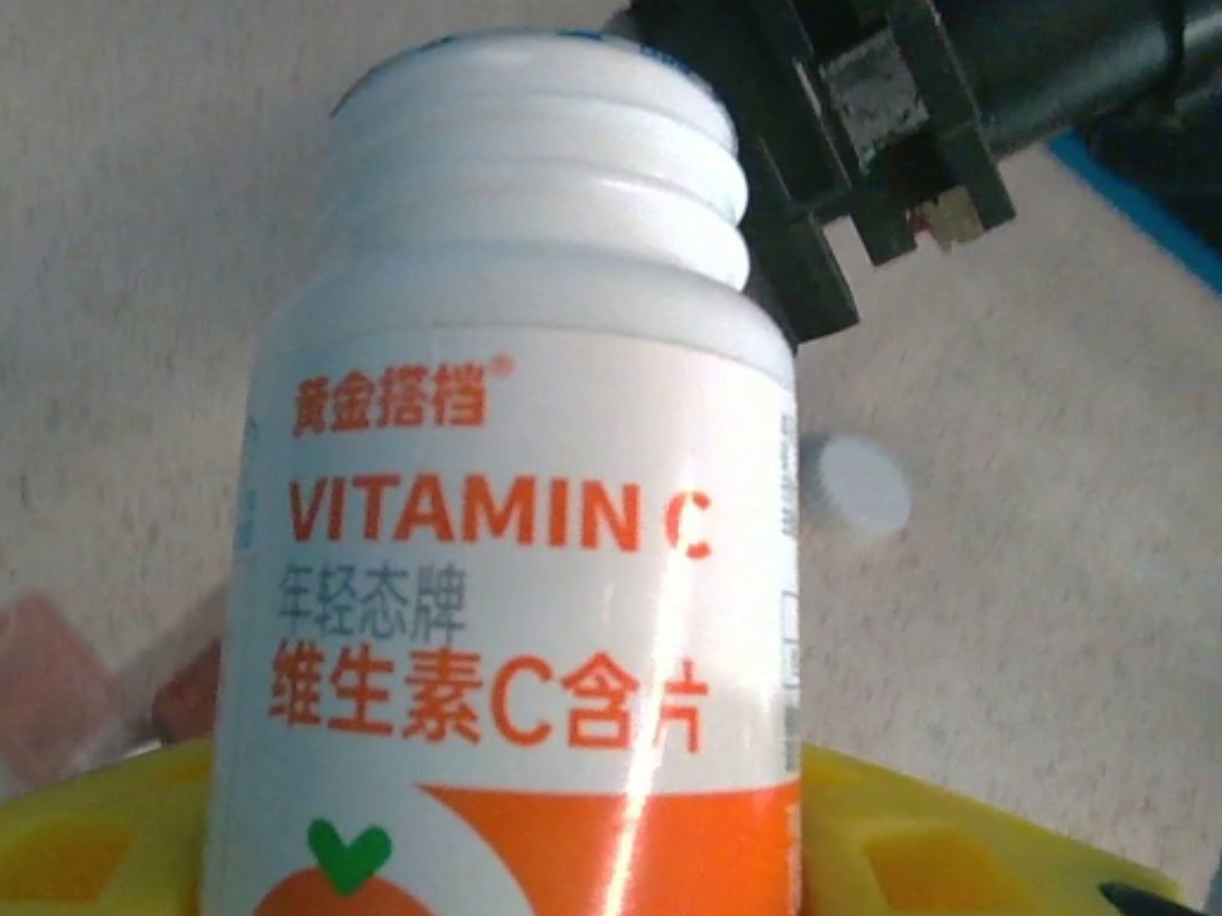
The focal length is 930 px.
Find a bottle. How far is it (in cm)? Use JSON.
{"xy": [504, 789], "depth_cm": 5.1}
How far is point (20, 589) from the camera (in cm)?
24.8
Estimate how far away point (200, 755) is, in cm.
8.2
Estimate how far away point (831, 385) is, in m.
0.391
